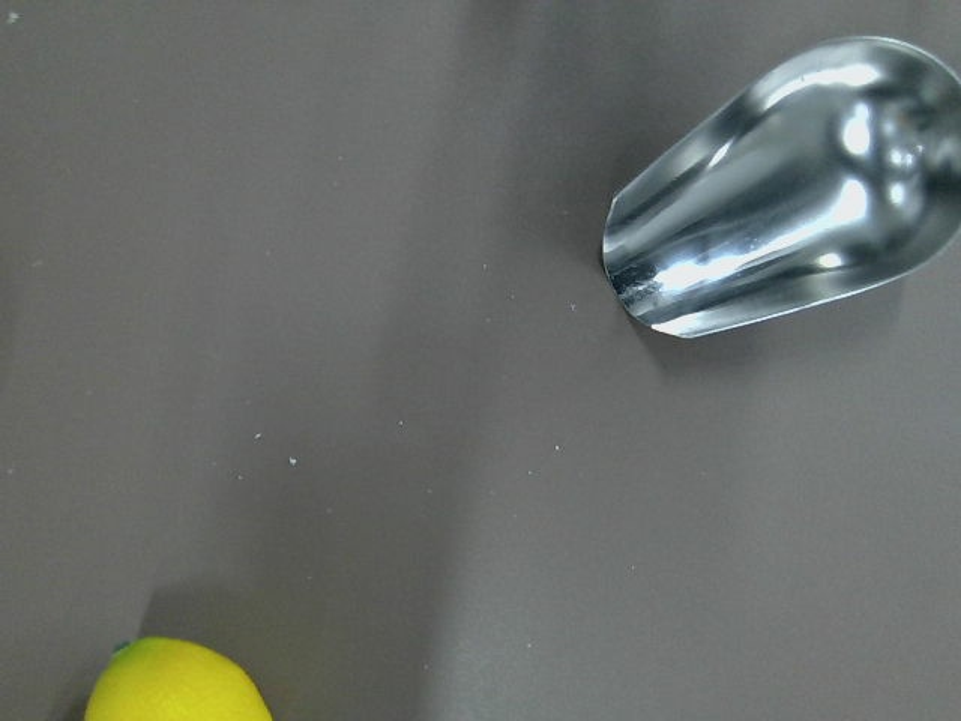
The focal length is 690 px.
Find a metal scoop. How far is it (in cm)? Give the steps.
Pixel: (813, 191)
Endpoints: (748, 88), (832, 299)
Span in the image = sqrt((832 - 748)^2 + (299 - 88)^2) = 227 px
Physical span ≈ 9.3 cm
Depth = focal length * physical span / span in the image = 690 * 9.3 / 227 = 28.3 cm
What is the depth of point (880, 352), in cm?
31.0
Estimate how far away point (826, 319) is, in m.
0.311
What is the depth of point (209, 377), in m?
0.318
